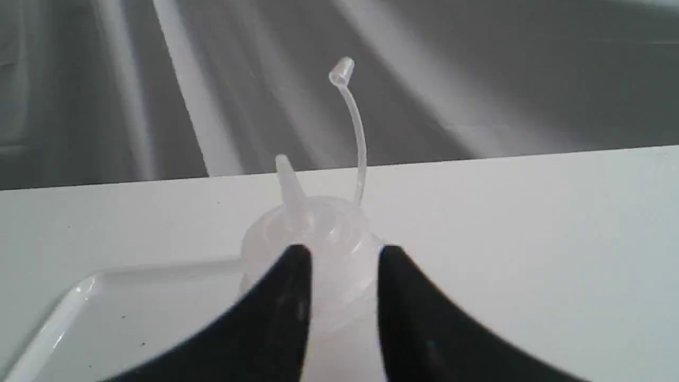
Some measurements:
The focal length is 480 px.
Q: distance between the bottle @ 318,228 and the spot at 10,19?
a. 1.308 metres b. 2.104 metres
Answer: a. 1.308 metres
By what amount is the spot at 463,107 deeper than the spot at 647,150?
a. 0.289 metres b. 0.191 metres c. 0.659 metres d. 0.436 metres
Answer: c. 0.659 metres
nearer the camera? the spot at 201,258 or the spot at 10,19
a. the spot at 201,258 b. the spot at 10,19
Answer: a. the spot at 201,258
